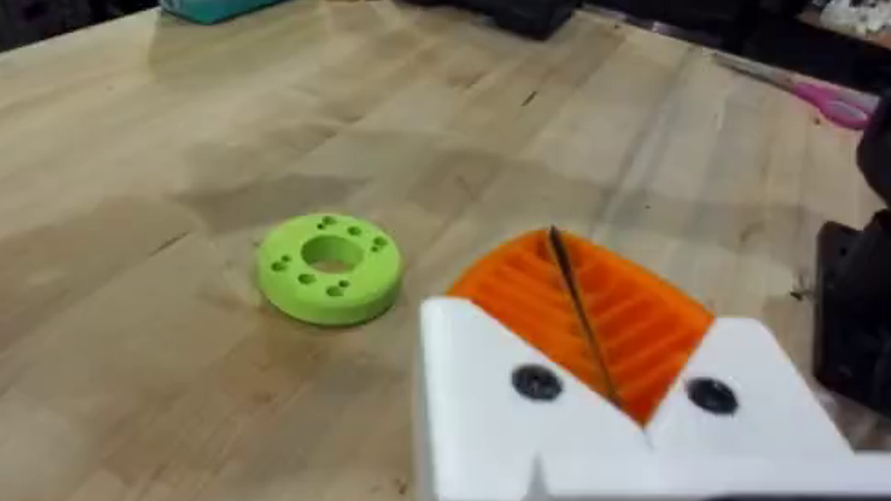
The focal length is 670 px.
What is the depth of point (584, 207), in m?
0.526
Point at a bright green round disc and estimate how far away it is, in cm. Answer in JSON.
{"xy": [328, 255], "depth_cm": 42.6}
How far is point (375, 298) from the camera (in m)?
0.385
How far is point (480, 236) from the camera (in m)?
0.477
